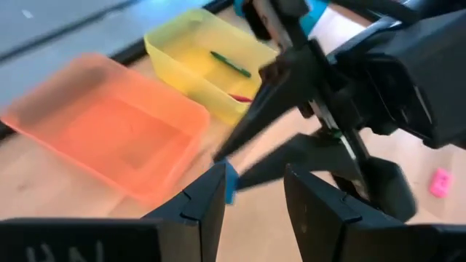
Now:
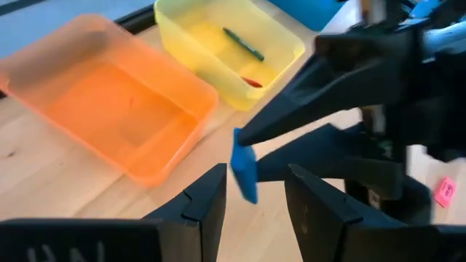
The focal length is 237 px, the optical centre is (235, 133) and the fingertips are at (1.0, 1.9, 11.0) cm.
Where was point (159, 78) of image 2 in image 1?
[153, 103]
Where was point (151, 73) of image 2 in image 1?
[146, 99]
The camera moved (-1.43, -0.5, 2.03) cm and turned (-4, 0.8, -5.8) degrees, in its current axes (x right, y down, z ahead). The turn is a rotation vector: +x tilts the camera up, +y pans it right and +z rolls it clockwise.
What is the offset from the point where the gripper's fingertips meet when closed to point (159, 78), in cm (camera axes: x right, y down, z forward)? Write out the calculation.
Same point in image 1: (153, 103)
Lens distortion: small
With the camera's turn undone = (153, 103) rotated by (4, -0.8, 5.8) degrees = (153, 77)
Shift in x = 153 - 159 = -6 px, too small to triangulate
Estimated depth: about 30.3 cm
Right of the camera: about -9.8 cm
Down from the camera: about -7.2 cm
Offset = (right, down, depth) - fingertips = (-9.8, -7.2, 30.3) - (1.0, 1.9, 11.0) = (-10.8, -9.1, 19.3) cm
Would the fingertips close on that exact spot? no
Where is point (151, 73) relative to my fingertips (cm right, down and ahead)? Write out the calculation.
Same point in image 1: (146, 99)
Lens distortion: small
With the camera's turn undone = (146, 99) rotated by (4, -0.8, 5.8) degrees = (146, 72)
Shift in x = 146 - 151 = -5 px, too small to triangulate
Estimated depth: about 30.3 cm
Right of the camera: about -10.9 cm
Down from the camera: about -7.8 cm
Offset = (right, down, depth) - fingertips = (-10.9, -7.8, 30.3) - (1.0, 1.9, 11.0) = (-11.9, -9.7, 19.3) cm
Would the fingertips close on that exact spot? no
